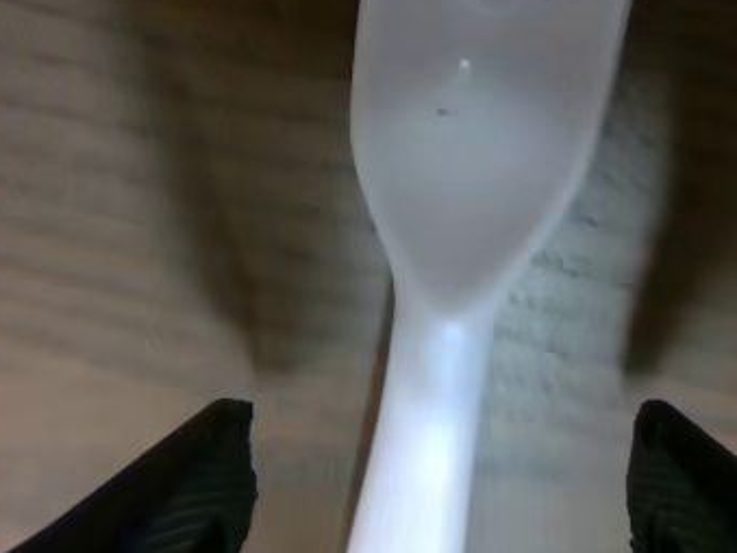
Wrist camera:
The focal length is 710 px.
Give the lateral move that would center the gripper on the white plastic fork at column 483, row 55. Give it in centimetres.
Right 0.6 cm.
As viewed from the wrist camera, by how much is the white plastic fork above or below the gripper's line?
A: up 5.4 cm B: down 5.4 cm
A
